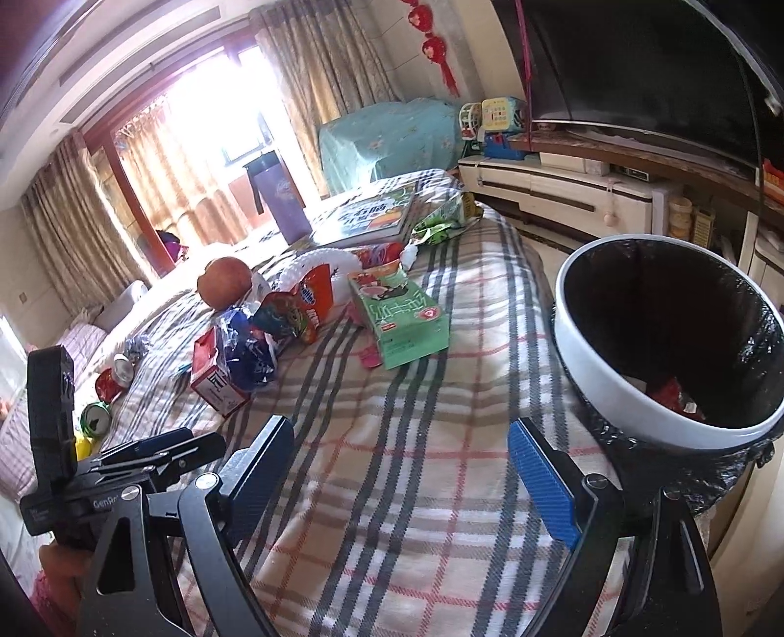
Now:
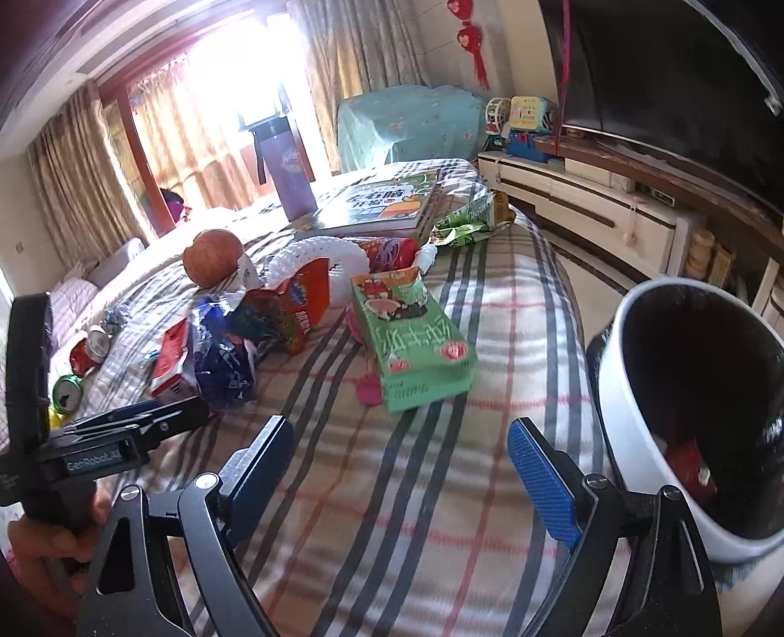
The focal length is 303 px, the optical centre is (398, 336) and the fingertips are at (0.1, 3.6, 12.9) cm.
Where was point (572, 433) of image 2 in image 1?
[531, 362]
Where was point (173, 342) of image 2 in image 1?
[203, 348]
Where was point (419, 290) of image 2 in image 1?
[401, 276]
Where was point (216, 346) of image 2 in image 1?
[242, 341]
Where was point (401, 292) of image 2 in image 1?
[387, 280]
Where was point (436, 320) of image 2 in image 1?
[415, 295]
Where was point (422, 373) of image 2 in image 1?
[406, 331]
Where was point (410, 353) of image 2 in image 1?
[396, 318]
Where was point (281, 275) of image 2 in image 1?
[291, 281]
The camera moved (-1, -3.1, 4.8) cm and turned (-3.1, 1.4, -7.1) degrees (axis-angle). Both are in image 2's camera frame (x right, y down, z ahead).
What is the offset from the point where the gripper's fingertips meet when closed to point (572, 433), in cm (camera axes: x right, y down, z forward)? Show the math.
Match in image 1: (531, 362)
Lens distortion: too large to triangulate
Depth by eye ≈ 12.3 cm
Right of the camera ≈ 8.4 cm
Down from the camera ≈ 4.7 cm
Offset = (right, down, depth) − fingertips = (8.4, 4.7, 12.3) − (0.1, 3.6, 12.9) = (8.3, 1.1, -0.6) cm
Between the fingers? no
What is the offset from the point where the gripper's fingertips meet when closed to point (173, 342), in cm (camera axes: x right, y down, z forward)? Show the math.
Match in image 1: (203, 348)
Lens distortion: too large to triangulate
Depth by eye ≈ 19.6 cm
Right of the camera ≈ -18.3 cm
Down from the camera ≈ 0.5 cm
Offset = (right, down, depth) − fingertips = (-18.3, 0.5, 19.6) − (0.1, 3.6, 12.9) = (-18.4, -3.1, 6.7) cm
Between the fingers? no
